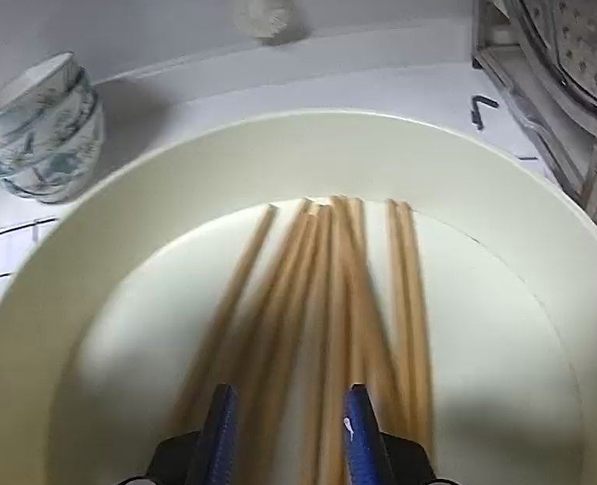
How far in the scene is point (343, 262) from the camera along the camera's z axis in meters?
0.250

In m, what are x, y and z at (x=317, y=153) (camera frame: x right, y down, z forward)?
(0.011, -0.049, 0.265)

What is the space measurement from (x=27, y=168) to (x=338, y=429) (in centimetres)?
29.2

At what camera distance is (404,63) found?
42.2 cm

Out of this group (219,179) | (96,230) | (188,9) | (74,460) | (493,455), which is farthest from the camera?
(188,9)

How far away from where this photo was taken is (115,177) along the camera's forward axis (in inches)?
9.63

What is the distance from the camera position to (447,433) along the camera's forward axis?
0.186 m

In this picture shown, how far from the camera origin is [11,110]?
0.951 feet

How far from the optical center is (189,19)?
391 mm

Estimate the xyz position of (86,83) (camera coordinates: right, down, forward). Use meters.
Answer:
(-0.166, -0.130, 0.344)

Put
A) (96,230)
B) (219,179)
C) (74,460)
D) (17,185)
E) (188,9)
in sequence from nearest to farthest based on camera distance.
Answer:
(74,460)
(96,230)
(219,179)
(17,185)
(188,9)

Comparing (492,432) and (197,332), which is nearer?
(492,432)

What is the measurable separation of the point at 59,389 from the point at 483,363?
8.51 inches

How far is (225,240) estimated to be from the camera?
0.278 metres

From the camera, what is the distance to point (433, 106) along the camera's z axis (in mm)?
378

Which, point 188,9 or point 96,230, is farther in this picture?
point 188,9

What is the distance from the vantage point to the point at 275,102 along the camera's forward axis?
415mm

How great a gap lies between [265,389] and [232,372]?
0.019 metres

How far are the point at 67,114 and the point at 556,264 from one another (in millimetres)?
334

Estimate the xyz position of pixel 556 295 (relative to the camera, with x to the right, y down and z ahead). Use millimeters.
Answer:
(122, 23, 204)

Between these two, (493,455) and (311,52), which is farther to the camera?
(311,52)

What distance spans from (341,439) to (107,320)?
0.147 metres

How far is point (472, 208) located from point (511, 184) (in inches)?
1.28
